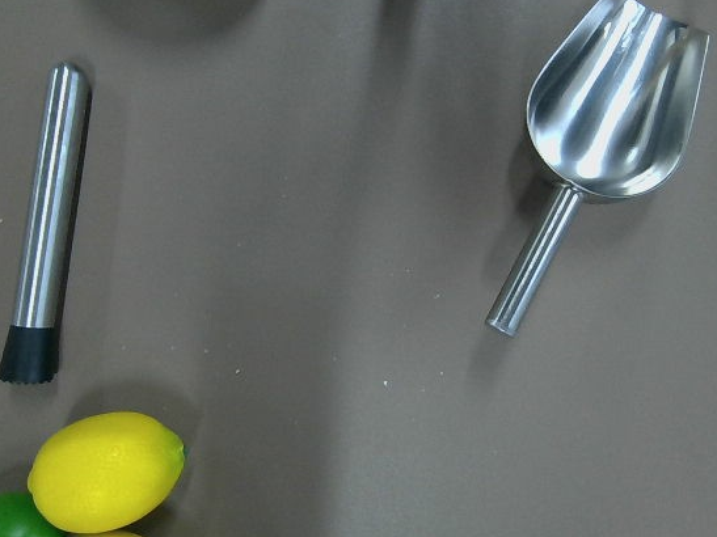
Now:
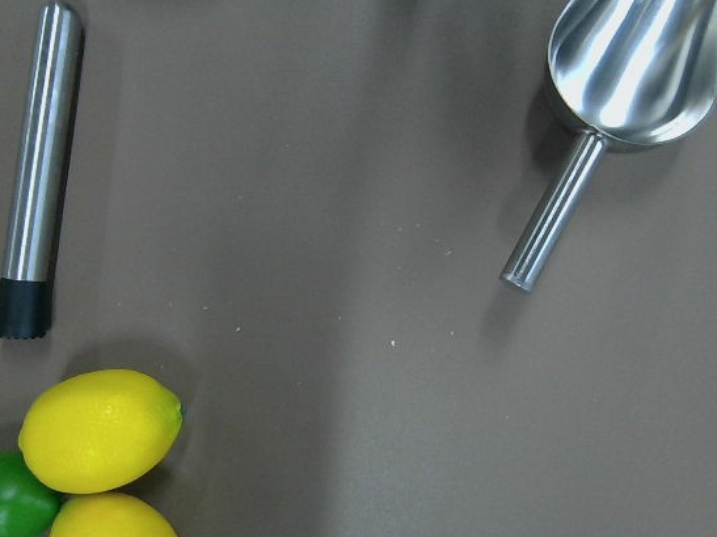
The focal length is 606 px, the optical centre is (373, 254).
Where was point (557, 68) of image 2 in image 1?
[536, 126]
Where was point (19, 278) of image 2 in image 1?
[28, 325]
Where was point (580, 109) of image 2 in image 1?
[557, 163]
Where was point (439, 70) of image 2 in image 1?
[426, 124]
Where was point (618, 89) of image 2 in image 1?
[593, 141]
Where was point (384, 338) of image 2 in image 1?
[377, 378]
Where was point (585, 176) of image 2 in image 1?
[562, 227]
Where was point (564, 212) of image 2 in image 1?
[543, 262]
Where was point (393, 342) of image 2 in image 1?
[386, 382]
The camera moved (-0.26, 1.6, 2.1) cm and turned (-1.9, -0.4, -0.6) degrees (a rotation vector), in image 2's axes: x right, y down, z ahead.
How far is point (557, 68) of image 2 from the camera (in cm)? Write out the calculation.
Same point in image 1: (536, 126)
Lens distortion: small
Corrected for the turn = (536, 126) rotated by (1.9, 0.4, 0.6) degrees = (543, 106)
Disparity in y = 106 - 68 = 38 px
Pixels from centre = 106 - 254 = -148 px
Depth = (focal length * move down - pixels from centre * move ahead) / disparity = (606 * 1.6 - (-148) * 2.1) / 38 = (969.6 - (-310.8)) / 38 = 1280.4 / 38 = 33.7 cm
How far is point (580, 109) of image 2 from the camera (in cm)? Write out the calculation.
Same point in image 1: (557, 163)
Lens distortion: small
Corrected for the turn = (557, 163) rotated by (1.9, 0.4, 0.6) degrees = (564, 144)
Disparity in y = 144 - 109 = 35 px
Pixels from centre = 144 - 254 = -110 px
Depth = (focal length * move down - pixels from centre * move ahead) / disparity = (606 * 1.6 - (-110) * 2.1) / 35 = (969.6 - (-231)) / 35 = 1200.6 / 35 = 34.3 cm
